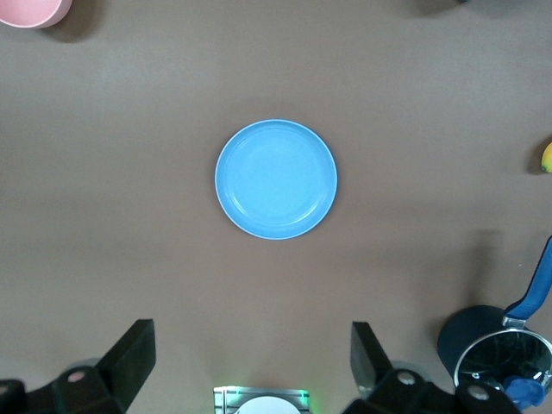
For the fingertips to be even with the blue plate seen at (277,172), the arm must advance 410 mm.
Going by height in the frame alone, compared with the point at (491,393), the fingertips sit higher.
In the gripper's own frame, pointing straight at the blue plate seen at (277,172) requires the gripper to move up.
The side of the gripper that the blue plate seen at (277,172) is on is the right.
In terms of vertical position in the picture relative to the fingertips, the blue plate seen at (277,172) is further up.
